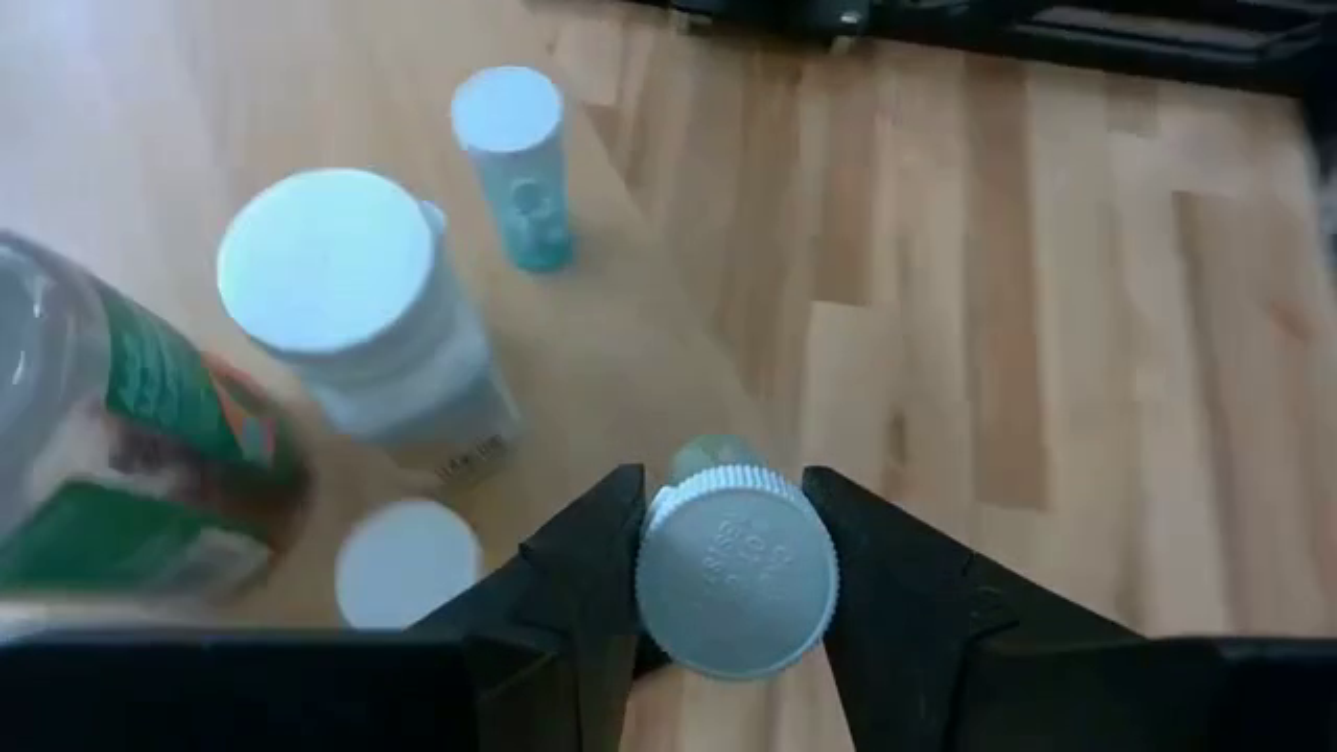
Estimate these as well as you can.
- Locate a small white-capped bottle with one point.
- (736, 569)
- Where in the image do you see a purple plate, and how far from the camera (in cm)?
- not in this picture
